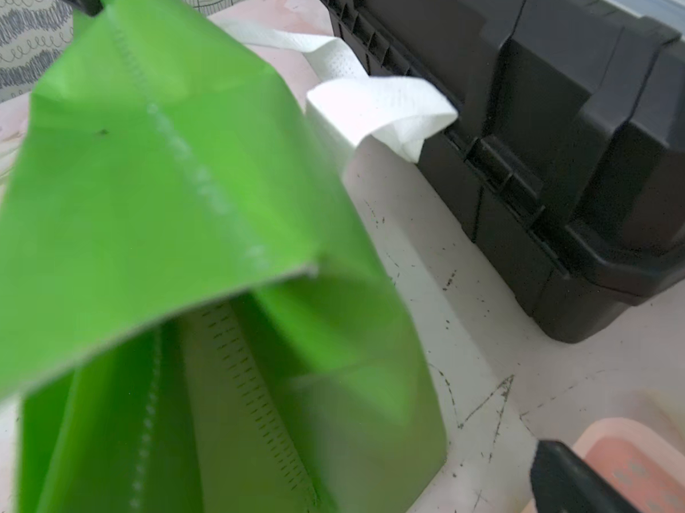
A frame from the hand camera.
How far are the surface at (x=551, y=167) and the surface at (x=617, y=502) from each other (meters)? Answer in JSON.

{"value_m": 0.140}

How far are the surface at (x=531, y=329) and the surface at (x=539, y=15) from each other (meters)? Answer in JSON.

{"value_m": 0.187}

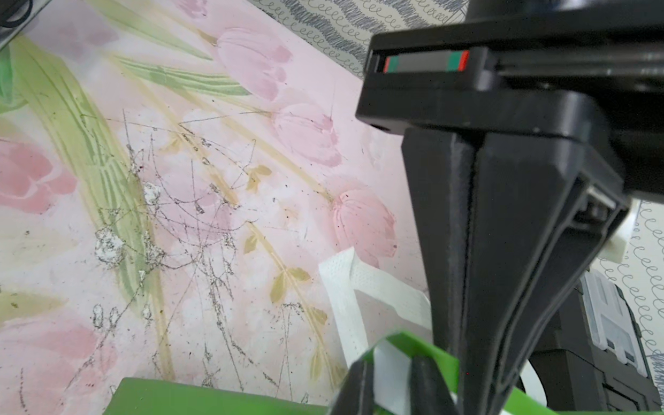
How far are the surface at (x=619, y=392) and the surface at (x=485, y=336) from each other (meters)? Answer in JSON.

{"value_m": 0.372}

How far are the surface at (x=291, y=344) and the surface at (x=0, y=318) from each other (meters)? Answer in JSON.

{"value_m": 0.204}

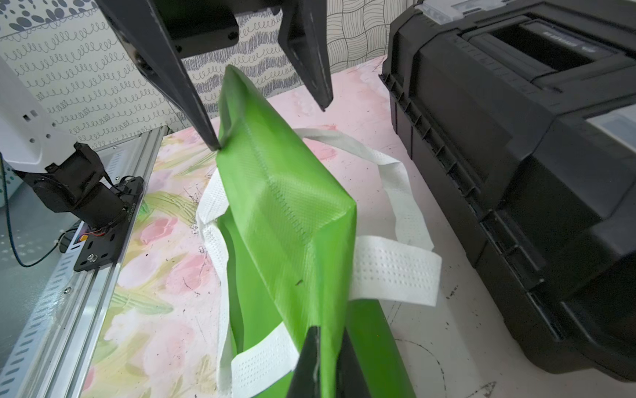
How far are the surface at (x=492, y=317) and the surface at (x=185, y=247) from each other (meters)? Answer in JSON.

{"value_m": 0.426}

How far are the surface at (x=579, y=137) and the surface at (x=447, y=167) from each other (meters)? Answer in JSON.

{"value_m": 0.111}

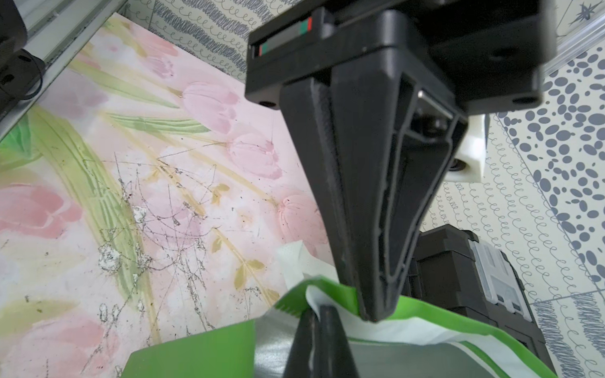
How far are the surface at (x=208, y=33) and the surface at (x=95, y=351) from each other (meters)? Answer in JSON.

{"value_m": 0.476}

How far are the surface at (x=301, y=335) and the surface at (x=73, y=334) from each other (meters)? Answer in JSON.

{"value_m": 0.280}

